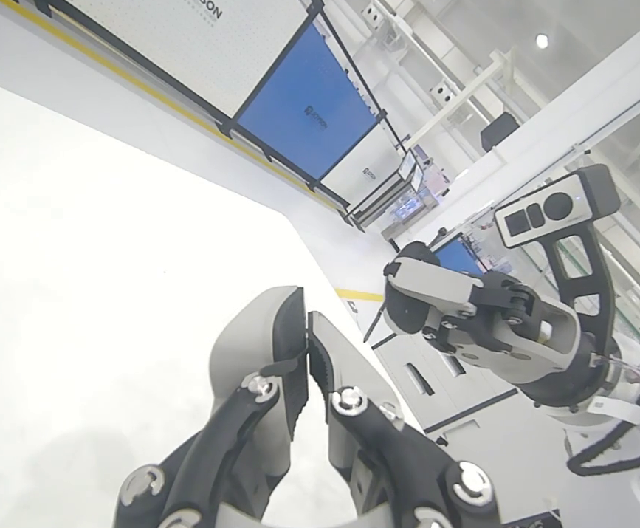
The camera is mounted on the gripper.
1. In this image, is the spot at pixel (159, 104) over 4 m away from the camera? Return JSON.
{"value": false}
2. Is the spot at pixel (320, 343) nearer the camera than the spot at pixel (475, 177), or is it the reverse? Return JSON.
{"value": "spot at pixel (320, 343)"}
3. Need depth of the spot at pixel (193, 40) from the camera. In metres, please. Return JSON.
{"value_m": 2.03}
4. Could you estimate how far the spot at pixel (553, 77) is from the camera in metres? Return JSON.
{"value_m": 4.10}
5. distance camera the spot at pixel (391, 34)
In metres, please. Return JSON.
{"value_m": 4.69}
